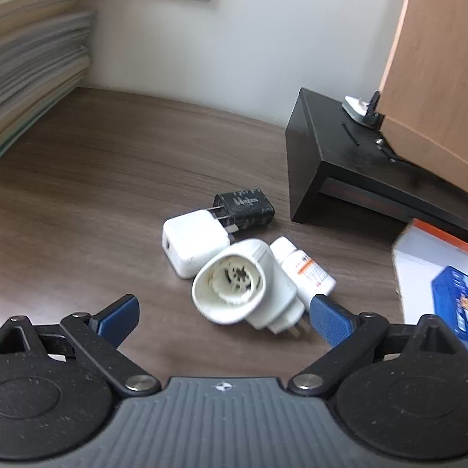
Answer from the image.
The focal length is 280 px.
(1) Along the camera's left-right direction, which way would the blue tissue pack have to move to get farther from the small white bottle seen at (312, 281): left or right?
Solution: right
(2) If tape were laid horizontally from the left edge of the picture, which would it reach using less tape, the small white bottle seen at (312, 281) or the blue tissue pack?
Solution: the small white bottle
